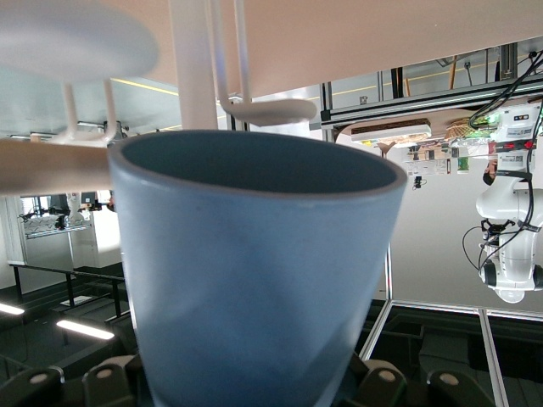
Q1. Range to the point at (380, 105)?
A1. Close to 1188 millimeters.

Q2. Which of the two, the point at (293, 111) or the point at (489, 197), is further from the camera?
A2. The point at (489, 197) is the more distant one.

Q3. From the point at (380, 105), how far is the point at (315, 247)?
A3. 1236 millimeters

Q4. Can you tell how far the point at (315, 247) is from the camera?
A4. Maybe 73 millimeters.

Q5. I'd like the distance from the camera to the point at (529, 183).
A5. Close to 1076 millimeters.

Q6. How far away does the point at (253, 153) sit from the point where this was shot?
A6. 122 millimeters from the camera.

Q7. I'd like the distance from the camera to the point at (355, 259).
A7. Maybe 78 millimeters.

